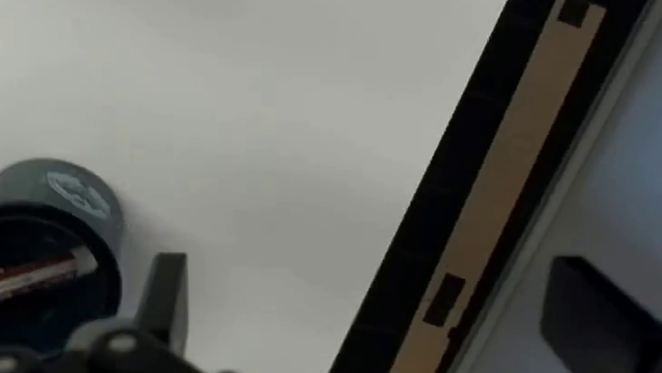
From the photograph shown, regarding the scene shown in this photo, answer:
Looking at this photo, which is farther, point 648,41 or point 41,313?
point 648,41

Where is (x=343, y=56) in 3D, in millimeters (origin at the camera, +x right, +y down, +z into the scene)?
(7, -81, 426)

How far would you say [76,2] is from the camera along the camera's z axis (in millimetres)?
374

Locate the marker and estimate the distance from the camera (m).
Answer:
[27, 278], 0.361 m

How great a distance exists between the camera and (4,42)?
1.216 ft

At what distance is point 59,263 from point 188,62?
0.476 ft

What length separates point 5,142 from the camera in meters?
0.390

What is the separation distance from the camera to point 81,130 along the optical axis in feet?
1.312

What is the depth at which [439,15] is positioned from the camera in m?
0.433

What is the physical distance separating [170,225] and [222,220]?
3.5 centimetres

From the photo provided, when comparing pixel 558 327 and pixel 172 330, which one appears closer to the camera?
pixel 172 330

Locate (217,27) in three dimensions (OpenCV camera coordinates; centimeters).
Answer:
(-6.9, -9.6, 39.9)

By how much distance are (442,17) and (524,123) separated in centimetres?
111.5

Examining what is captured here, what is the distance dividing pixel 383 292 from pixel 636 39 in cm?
73.7

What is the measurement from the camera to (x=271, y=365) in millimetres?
496

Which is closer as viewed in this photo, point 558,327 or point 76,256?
point 558,327

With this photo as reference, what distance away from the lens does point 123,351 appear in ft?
0.354

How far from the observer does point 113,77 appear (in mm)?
394
